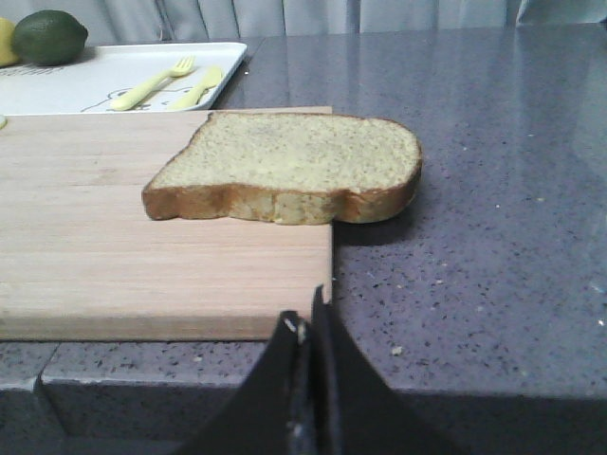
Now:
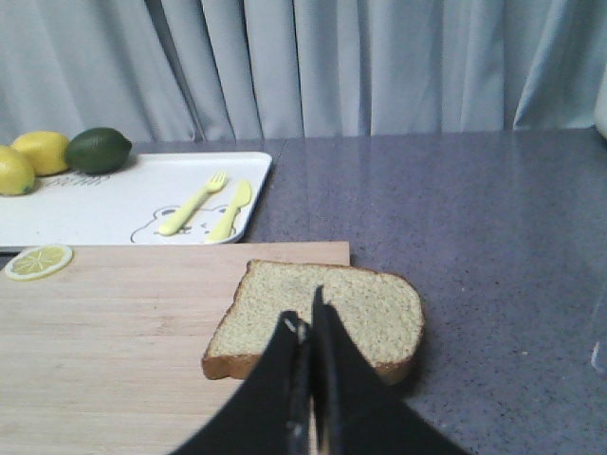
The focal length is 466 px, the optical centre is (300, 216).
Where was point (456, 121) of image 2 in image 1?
[454, 20]
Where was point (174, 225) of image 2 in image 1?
[128, 100]
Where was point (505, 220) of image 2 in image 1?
[511, 93]
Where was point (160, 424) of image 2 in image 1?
[85, 261]
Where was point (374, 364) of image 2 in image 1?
[358, 190]
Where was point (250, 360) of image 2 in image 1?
[204, 192]
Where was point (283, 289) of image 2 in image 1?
[250, 134]
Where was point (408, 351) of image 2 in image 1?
[401, 179]
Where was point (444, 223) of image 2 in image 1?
[442, 96]
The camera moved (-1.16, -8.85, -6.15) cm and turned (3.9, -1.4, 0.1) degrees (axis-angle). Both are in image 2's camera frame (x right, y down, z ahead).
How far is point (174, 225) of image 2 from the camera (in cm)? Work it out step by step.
In image 1: (128, 100)
Lens distortion: small
Without the rotation = (128, 100) rotated by (-3.9, 1.4, -0.1) degrees = (143, 134)
Disparity in y = 134 - 225 = -91 px
Pixels from centre = 134 - 216 = -82 px
Depth = (focal length * move down - pixels from centre * move ahead) / disparity = (466 * (-8.85) - (-82) * (-6.15)) / (-91) = (-4124.1 - 504.3) / (-91) = -4628.4 / (-91) = 50.9 cm
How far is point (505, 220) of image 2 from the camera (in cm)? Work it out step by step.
In image 1: (511, 93)
Lens distortion: small
Without the rotation = (511, 93) rotated by (-3.9, 1.4, -0.1) degrees = (521, 125)
Disparity in y = 125 - 220 = -95 px
Pixels from centre = 125 - 216 = -91 px
Depth = (focal length * move down - pixels from centre * move ahead) / disparity = (466 * (-8.85) - (-91) * (-6.15)) / (-95) = (-4124.1 - 559.65) / (-95) = -4683.75 / (-95) = 49.3 cm
